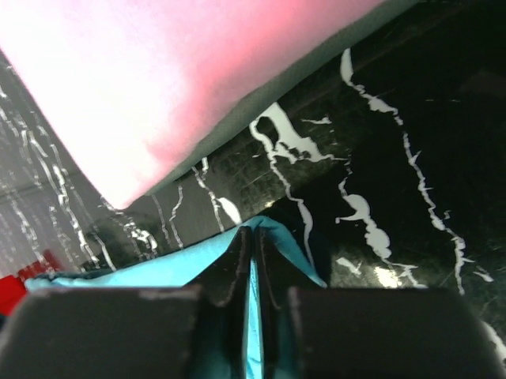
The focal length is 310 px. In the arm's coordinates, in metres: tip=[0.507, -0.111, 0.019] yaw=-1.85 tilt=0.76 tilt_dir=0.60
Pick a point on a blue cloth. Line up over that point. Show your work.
Blue cloth: at (172, 270)
Where the gripper would land: (262, 225)
Gap right in the picture ≈ -0.073 m
Gap up in the picture ≈ -0.057 m
Picture right, in the arm's axes = (cos(yaw), sin(yaw)) = (cos(-1.85), sin(-1.85)) = (-0.276, -0.961)
Picture up, in the arm's axes = (-sin(yaw), cos(yaw)) = (0.961, -0.276)
Move = gap right · picture right + gap up · picture up = -0.073 · (-0.276, -0.961) + (-0.057) · (0.961, -0.276) = (-0.035, 0.086) m
Target = tip + move = (0.507, -0.111) + (-0.035, 0.086) = (0.472, -0.025) m
Distance to move = √((-0.035)² + 0.086²) = 0.093 m
Lined up already (within 0.02 m)? 0.093 ≥ 0.02, so no
